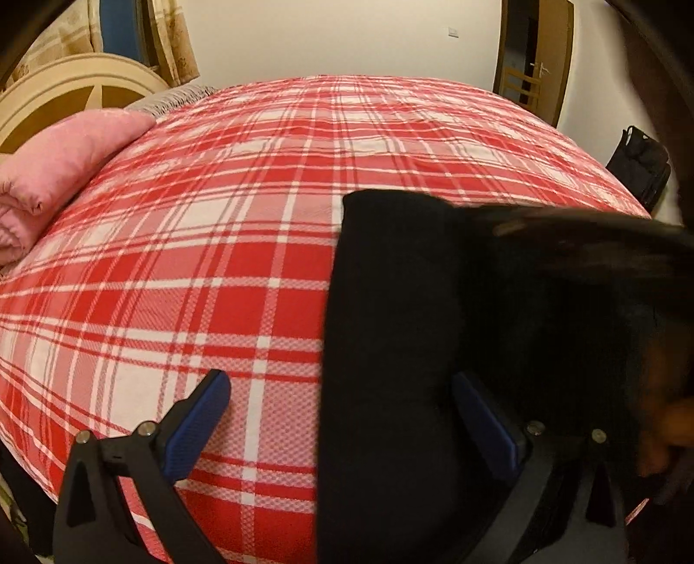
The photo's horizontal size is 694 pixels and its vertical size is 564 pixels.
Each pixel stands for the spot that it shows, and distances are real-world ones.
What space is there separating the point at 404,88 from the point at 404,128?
0.53 meters

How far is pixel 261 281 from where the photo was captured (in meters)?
0.17

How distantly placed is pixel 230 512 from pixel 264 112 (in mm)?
625

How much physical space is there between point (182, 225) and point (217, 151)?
0.640 ft

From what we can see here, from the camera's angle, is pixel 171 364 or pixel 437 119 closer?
pixel 171 364

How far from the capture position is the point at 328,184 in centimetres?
24.3

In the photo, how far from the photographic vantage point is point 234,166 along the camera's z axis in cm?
27.9

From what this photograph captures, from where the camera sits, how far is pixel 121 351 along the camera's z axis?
13.3 cm

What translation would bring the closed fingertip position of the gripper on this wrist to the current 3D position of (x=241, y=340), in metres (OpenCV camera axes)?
(-0.055, -0.010, 0.010)

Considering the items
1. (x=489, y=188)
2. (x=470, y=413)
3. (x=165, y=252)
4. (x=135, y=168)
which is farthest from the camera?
(x=135, y=168)

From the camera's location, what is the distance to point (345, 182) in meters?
0.25

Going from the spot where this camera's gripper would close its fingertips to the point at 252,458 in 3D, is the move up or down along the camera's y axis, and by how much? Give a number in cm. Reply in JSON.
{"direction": "down", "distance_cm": 4.4}

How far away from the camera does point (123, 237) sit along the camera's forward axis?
0.679ft

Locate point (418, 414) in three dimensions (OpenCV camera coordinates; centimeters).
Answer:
(3.7, 5.5, 11.1)

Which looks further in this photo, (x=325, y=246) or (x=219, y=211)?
(x=219, y=211)

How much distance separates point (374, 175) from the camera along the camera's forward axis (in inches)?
10.11

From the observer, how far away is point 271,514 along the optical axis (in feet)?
0.30

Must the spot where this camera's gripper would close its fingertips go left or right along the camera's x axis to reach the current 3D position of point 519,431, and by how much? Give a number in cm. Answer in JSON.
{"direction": "right", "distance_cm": 5.8}

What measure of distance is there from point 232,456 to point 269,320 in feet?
0.26

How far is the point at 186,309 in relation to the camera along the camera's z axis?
152 millimetres

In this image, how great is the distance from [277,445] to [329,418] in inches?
1.14

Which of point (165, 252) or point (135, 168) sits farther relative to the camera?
point (135, 168)

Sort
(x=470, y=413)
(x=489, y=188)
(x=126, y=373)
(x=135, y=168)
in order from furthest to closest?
(x=135, y=168), (x=489, y=188), (x=126, y=373), (x=470, y=413)

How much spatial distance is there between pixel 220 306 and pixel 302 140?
28.3 cm

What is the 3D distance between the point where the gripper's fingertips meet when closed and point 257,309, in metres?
0.06

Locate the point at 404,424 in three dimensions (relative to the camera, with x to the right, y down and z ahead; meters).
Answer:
(0.030, 0.059, 0.109)

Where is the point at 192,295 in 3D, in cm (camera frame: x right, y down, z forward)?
(-9.8, 0.0, 15.9)
